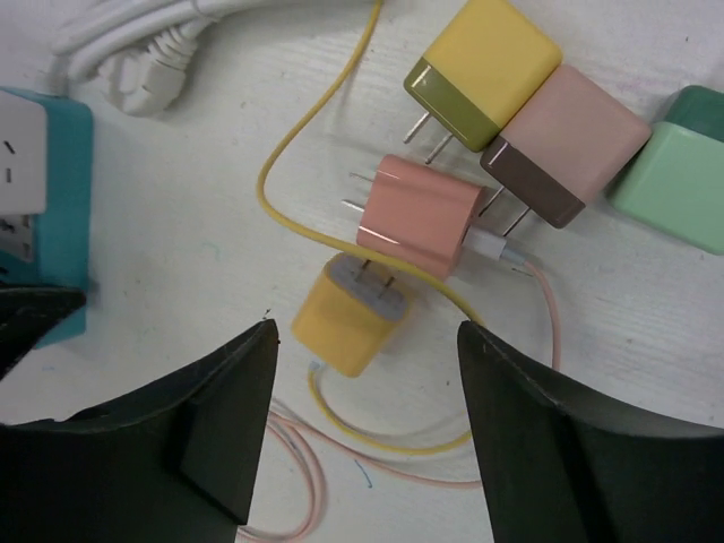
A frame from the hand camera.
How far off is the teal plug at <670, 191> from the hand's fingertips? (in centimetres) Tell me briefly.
Looks like 11.2 centimeters.
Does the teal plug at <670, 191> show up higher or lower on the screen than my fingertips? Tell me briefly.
In the picture, the teal plug at <670, 191> appears higher than the fingertips.
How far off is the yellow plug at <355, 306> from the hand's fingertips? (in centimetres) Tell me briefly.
Looks like 4.7 centimeters.
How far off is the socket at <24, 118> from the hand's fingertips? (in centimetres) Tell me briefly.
Looks like 21.5 centimeters.
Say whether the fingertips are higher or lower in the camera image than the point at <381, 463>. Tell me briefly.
The fingertips are higher in the camera image.
